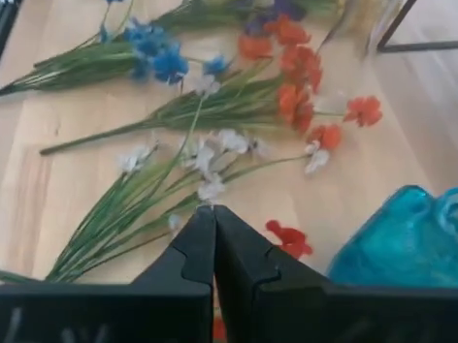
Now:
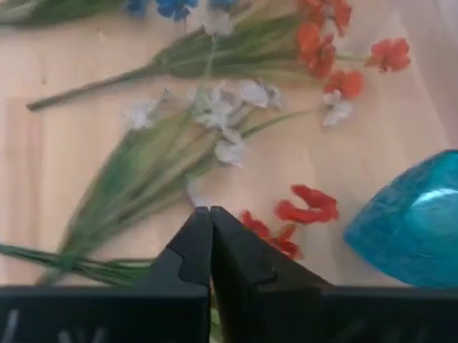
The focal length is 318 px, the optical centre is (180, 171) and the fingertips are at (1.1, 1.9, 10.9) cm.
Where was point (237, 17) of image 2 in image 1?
[225, 81]
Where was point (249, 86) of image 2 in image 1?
[229, 135]
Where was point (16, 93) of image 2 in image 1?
[33, 141]
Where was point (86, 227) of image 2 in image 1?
[75, 257]
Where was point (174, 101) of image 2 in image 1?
[166, 149]
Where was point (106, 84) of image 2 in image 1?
[107, 135]
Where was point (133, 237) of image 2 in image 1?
[117, 267]
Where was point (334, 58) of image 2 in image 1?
[312, 114]
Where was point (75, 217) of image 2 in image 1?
[66, 248]
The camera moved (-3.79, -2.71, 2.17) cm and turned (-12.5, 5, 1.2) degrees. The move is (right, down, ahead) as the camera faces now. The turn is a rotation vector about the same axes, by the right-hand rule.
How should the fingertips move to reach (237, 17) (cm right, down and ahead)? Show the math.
In image 1: (225, 81)
Lens distortion: small
Corrected for the turn = (225, 81) rotated by (12.5, -5, -1.2) degrees = (197, 0)
Disparity in x = 197 − 237 = -40 px
Pixels from centre = 197 − 180 = 17 px
Depth = (focal length × move right − pixels from centre × move ahead) / disparity = (318 × (-3.79) − 17 × 2.17) / (-40) = (-1205.22 − 36.89) / (-40) = -1242.11 / (-40) = 31.1 cm
Right of the camera = (x − centre x) × depth / focal length = (237 − 180) × 31.1 / 318 = 5.6 cm
Down from the camera = (y − centre y) × depth / focal length = (17 − 171) × 31.1 / 318 = -15.1 cm
Offset = (right, down, depth) − fingertips = (5.6, -15.1, 31.1) − (1.1, 1.9, 10.9) = (4.5, -17.0, 20.2) cm
Would the fingertips close on that exact spot? no
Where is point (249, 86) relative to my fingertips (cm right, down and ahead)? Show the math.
In image 1: (229, 135)
Lens distortion: small
Corrected for the turn = (229, 135) rotated by (12.5, -5, -1.2) degrees = (201, 62)
Disparity in x = 201 − 249 = -48 px
Pixels from centre = 201 − 180 = 21 px
Depth = (focal length × move right − pixels from centre × move ahead) / disparity = (318 × (-3.79) − 21 × 2.17) / (-48) = (-1205.22 − 45.57) / (-48) = -1250.79 / (-48) = 26.1 cm
Right of the camera = (x − centre x) × depth / focal length = (249 − 180) × 26.1 / 318 = 5.7 cm
Down from the camera = (y − centre y) × depth / focal length = (86 − 171) × 26.1 / 318 = -7.0 cm
Offset = (right, down, depth) − fingertips = (5.7, -7.0, 26.1) − (1.1, 1.9, 10.9) = (4.6, -8.9, 15.2) cm
Would the fingertips close on that exact spot? no
